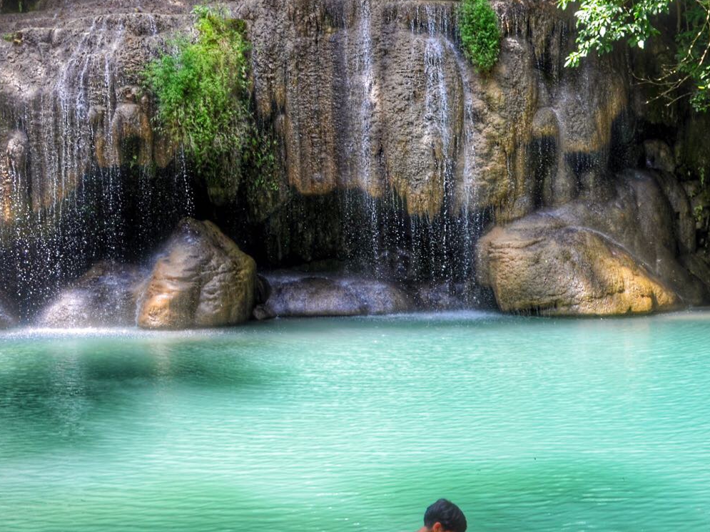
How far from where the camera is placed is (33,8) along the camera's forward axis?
1750 cm

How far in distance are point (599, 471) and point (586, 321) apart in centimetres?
749

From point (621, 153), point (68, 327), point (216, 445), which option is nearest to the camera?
point (216, 445)

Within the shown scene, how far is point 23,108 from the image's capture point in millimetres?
14977

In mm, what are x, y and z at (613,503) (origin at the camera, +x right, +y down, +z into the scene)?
(1656, 1522, 6781)

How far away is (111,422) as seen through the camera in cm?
907

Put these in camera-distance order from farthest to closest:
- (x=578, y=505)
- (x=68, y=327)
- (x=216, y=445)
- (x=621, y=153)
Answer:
1. (x=621, y=153)
2. (x=68, y=327)
3. (x=216, y=445)
4. (x=578, y=505)

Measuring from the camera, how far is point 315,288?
16.2 meters

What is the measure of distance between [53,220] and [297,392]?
22.1 feet

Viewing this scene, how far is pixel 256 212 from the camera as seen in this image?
16.9 meters

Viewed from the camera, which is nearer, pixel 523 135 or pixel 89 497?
pixel 89 497

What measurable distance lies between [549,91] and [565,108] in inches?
15.0

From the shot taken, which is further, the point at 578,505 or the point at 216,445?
the point at 216,445

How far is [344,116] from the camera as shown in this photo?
1631 centimetres

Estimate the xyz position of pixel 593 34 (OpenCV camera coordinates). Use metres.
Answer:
(3.28, -3.20, 14.33)

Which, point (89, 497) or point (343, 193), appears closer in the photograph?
point (89, 497)

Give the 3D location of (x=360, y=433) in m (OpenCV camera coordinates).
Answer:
(0.04, 1.38, 8.64)

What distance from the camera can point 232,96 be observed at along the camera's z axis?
51.8 feet

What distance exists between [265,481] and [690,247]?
476 inches

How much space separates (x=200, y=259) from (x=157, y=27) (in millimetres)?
3796

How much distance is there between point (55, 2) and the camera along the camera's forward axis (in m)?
17.4

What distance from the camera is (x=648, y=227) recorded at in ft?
55.8

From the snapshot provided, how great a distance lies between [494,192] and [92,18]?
6.94m
